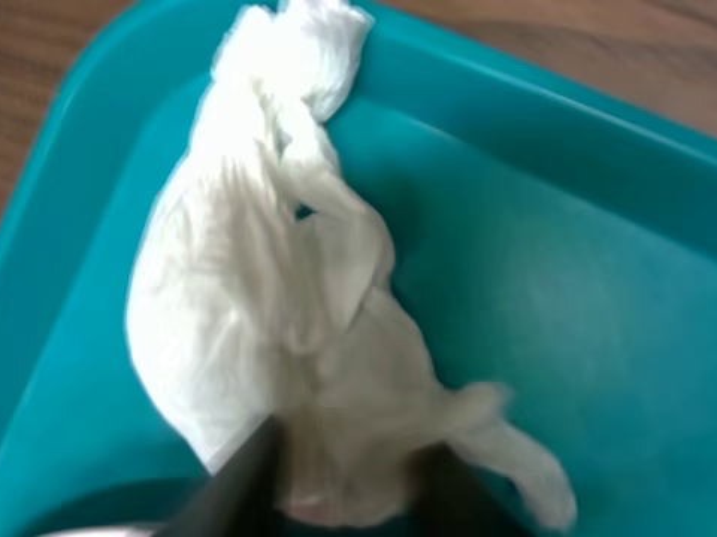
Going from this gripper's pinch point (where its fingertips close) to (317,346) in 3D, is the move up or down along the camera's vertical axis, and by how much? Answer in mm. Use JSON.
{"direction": "up", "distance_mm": 18}

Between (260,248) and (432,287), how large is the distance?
0.134ft

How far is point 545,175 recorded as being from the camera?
11.0cm

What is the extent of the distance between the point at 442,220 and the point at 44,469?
4.98 inches

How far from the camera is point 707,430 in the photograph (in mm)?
103

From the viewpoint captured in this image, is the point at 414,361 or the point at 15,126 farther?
the point at 15,126

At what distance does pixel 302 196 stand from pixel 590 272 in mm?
67

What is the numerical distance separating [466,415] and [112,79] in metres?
0.113

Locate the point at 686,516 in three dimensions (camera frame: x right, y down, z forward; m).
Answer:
(0.069, 0.052, 0.103)

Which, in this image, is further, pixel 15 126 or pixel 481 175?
pixel 15 126

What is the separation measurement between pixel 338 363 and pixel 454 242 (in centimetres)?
3.9

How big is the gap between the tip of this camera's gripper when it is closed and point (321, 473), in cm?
0.9

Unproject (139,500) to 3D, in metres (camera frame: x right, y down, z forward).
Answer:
(-0.057, 0.061, 0.125)

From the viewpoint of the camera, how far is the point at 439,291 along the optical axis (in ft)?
0.375

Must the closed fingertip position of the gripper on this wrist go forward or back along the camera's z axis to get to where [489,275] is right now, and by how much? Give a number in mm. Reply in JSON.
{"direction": "forward", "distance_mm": 18}

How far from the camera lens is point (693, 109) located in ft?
0.347

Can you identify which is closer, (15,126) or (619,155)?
(619,155)

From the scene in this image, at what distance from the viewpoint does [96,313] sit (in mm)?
127

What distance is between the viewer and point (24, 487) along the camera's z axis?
0.131m

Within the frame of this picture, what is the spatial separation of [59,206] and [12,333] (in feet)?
0.118

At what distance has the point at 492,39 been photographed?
0.371 feet

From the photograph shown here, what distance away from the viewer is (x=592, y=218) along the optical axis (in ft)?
0.358

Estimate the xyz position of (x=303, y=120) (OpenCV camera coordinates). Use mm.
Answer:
(-13, -35, 112)

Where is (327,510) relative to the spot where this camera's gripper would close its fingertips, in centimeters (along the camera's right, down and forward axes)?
(-0.3, 1.5, 0.4)

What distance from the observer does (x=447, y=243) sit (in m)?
0.114
